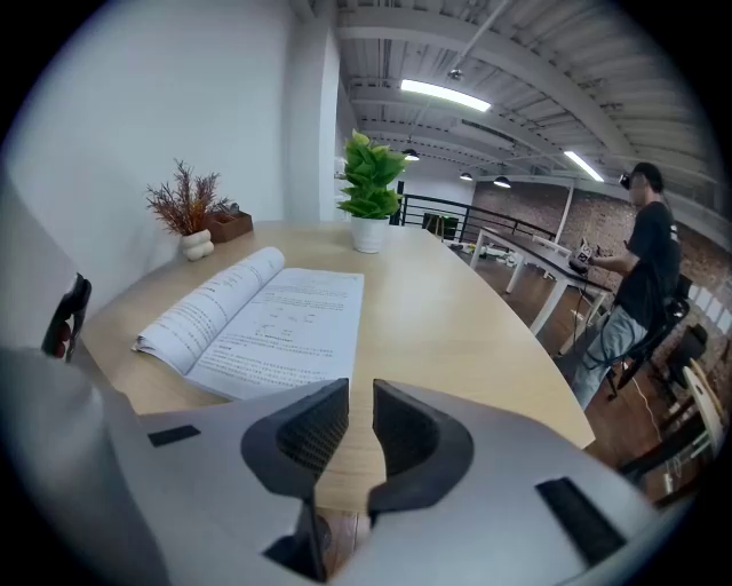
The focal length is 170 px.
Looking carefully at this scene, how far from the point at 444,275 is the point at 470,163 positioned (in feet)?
19.80

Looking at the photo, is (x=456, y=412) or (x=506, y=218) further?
(x=506, y=218)

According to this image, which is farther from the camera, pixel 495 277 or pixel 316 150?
pixel 495 277

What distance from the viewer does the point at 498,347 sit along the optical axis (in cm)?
20.3

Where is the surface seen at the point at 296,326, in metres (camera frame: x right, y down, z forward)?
(-0.082, 0.038, 0.205)

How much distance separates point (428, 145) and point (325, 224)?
5.40 meters

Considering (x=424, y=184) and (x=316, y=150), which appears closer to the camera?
(x=316, y=150)

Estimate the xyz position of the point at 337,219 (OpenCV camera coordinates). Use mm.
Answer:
(-300, -931, 1980)

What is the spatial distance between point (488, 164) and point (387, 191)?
234.74 inches

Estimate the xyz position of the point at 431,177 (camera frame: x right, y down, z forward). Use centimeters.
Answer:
(205.1, -350.9, 435.5)

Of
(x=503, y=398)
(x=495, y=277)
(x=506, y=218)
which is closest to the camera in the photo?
(x=503, y=398)

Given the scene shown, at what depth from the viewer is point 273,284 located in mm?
282

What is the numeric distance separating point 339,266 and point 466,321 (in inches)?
11.00

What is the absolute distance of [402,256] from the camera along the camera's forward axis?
0.47m

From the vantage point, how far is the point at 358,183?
15.13 inches

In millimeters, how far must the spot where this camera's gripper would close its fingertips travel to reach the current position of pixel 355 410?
57

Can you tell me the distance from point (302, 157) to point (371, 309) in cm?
146.7

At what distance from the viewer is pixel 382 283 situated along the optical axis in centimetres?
33.1

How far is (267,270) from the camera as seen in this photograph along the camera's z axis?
275 mm

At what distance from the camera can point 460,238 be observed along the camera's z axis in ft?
11.52

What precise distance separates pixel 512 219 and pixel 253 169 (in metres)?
4.70

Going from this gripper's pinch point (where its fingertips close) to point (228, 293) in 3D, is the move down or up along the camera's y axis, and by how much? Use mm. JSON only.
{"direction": "up", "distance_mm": 56}

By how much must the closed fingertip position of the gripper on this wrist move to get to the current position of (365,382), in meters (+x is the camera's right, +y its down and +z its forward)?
(0.010, 0.033, 0.054)

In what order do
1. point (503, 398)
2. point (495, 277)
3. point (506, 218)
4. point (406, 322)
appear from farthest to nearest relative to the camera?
point (506, 218), point (495, 277), point (406, 322), point (503, 398)

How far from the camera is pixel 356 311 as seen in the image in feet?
0.79

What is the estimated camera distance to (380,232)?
440 millimetres

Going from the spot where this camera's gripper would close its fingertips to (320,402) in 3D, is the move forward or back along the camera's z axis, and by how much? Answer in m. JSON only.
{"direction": "back", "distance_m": 0.030}
